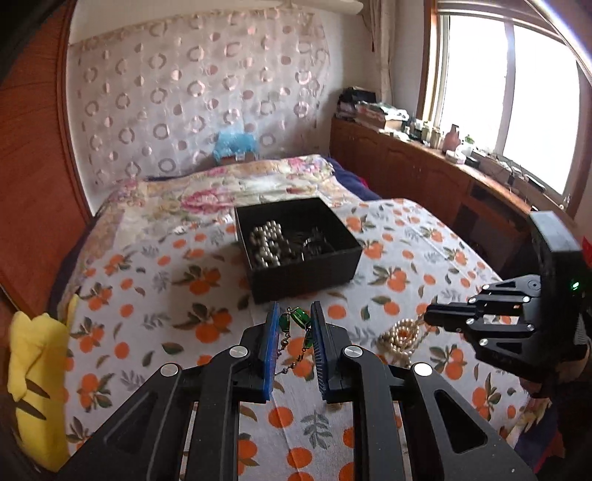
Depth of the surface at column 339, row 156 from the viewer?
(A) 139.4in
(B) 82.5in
B
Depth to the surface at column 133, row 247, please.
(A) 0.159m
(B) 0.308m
B
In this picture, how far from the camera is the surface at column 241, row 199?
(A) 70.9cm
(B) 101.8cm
B
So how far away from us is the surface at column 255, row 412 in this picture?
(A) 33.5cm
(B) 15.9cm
B
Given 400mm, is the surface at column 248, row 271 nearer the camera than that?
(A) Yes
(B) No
A
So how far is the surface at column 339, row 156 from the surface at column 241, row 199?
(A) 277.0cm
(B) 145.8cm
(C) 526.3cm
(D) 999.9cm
B
